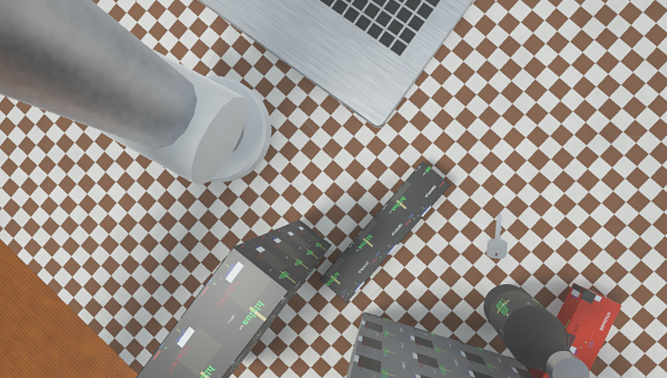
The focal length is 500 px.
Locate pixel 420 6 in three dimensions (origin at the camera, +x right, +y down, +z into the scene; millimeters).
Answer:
(112, -236, 643)

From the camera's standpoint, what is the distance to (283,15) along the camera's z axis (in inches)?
26.12

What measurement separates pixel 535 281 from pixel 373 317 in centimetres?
21.4

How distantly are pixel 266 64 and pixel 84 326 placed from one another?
1.452 m

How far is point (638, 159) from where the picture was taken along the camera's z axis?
2.057ft

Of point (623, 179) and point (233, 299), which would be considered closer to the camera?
point (233, 299)

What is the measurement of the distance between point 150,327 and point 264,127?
32.9cm

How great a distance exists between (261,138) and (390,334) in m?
0.294

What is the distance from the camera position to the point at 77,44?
0.945ft

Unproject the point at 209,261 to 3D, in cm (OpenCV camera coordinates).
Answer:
(-17.3, 10.1, 69.2)

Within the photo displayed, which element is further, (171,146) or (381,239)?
(381,239)

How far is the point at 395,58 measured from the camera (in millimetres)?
647

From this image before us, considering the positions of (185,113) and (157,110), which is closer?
(157,110)

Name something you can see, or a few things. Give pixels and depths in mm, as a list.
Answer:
- key (497, 242): 645 mm
- box (384, 231): 627 mm
- bottle (534, 335): 481 mm

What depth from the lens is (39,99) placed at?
30.4 centimetres

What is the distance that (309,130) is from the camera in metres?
0.674

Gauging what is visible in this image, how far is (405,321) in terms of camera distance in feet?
2.174

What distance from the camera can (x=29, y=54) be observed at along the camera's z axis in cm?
26.0
